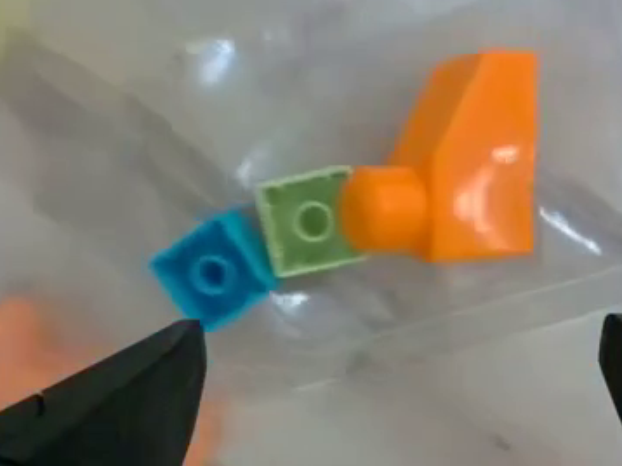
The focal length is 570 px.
Operator: If this image had been mistakenly mirrored left-to-right, on which side of the green block at (310, 247) would the blue block at (214, 273) appear, right or left?
a. left
b. right
Robot: b
Operator: To stop the green block at (310, 247) from being pushed sideways into the blue block at (214, 273), which side of the green block at (310, 247) should a stopper go on, right or left, as the camera sees it?
a. left
b. right
Robot: a
